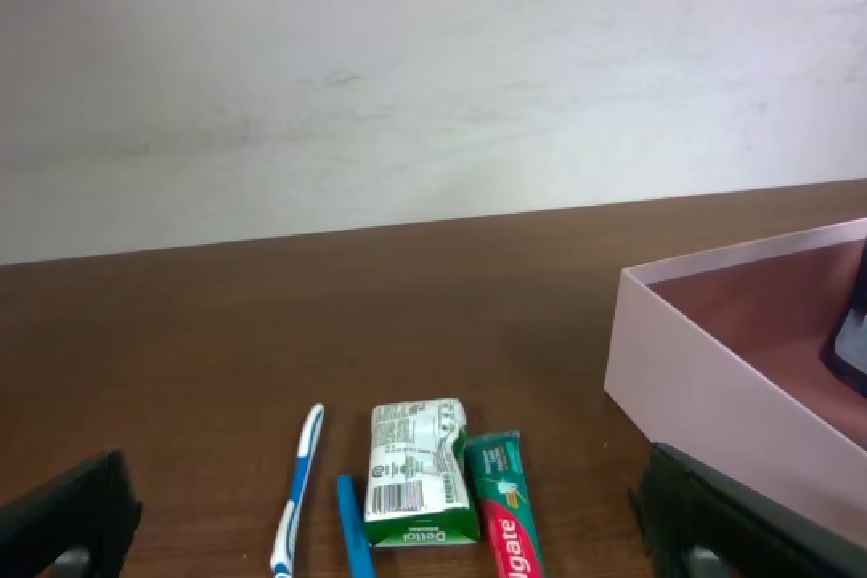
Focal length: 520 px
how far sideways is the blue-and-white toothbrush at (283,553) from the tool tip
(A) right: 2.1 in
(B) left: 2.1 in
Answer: B
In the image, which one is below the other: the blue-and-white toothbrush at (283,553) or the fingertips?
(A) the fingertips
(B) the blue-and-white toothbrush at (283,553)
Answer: B
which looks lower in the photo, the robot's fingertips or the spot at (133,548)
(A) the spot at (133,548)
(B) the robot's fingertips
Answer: A
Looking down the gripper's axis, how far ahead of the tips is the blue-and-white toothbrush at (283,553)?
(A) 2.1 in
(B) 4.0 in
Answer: B
